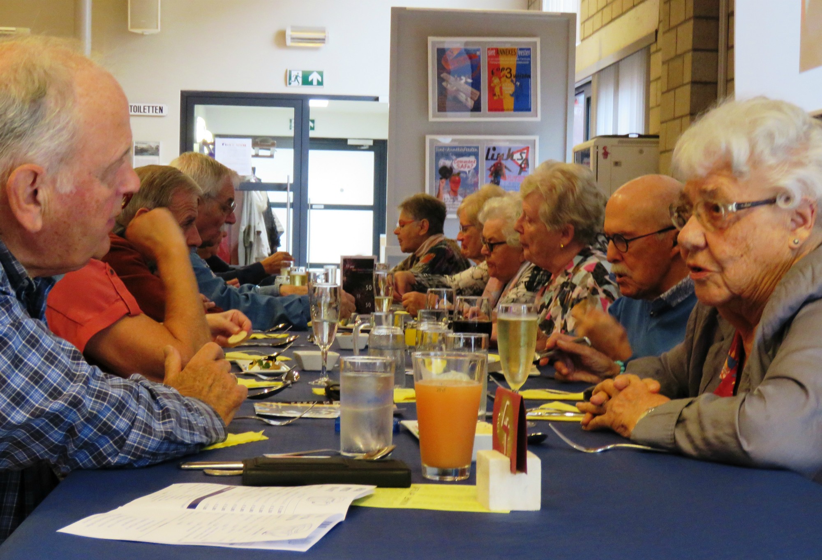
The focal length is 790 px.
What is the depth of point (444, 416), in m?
0.970
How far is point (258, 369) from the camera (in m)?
1.868
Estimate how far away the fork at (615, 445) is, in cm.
115.5
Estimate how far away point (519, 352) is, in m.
1.457
